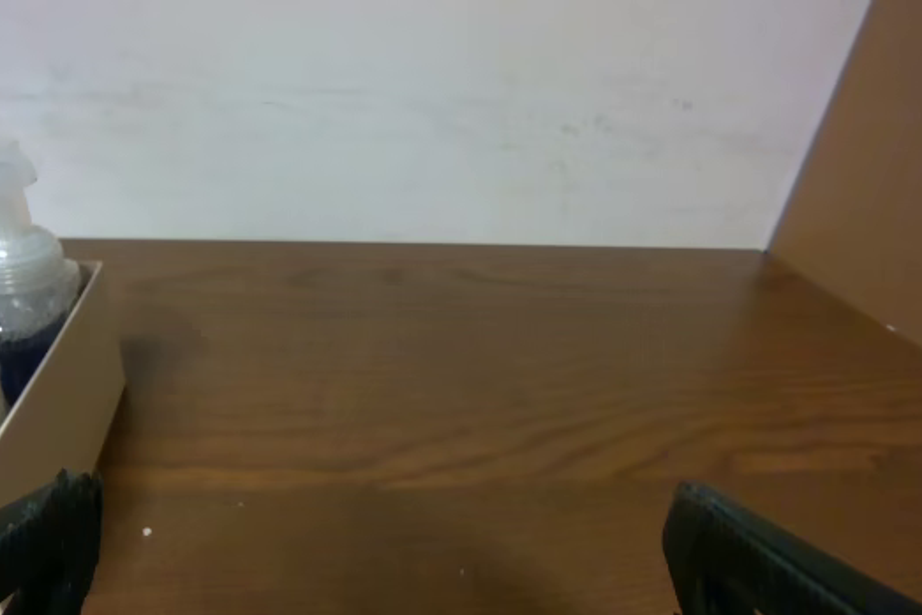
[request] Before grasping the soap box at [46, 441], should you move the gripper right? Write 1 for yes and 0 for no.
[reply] 0
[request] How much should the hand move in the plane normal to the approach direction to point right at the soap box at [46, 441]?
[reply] left 15.1 centimeters; down 8.7 centimeters
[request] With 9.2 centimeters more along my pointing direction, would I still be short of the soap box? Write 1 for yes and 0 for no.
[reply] 1
